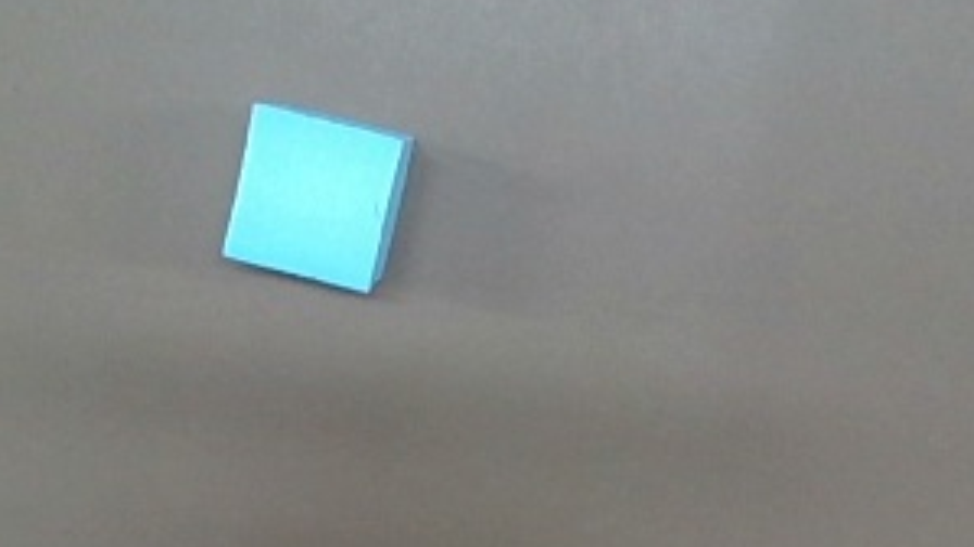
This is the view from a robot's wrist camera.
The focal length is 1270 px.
- Ignore everything else; how wide is the blue block?
[1] 62 millimeters [2] 44 millimeters
- 1
